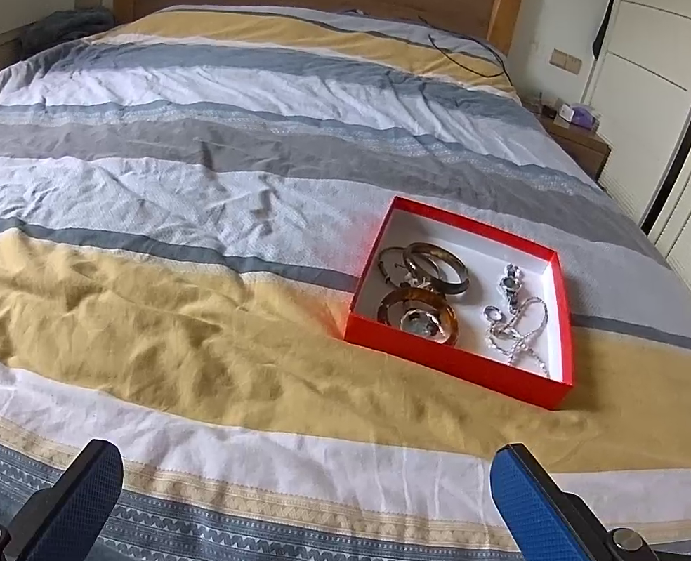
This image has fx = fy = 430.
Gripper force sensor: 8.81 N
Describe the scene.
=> A shallow open box holding bangles and other jewellery sits on a bed with striped yellow, grey and white bedding. Two gripper fingers show at the bottom edge, and a bedside table stands near a pale door or cupboard in the background.
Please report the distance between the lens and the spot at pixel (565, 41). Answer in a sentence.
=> Its depth is about 1677mm.
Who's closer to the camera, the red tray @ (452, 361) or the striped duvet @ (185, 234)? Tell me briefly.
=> Looks like the red tray.
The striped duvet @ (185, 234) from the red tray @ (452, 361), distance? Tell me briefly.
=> Straight line: 293mm.
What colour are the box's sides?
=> Red
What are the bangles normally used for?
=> Wearing on the wrist
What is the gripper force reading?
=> 8.81 N
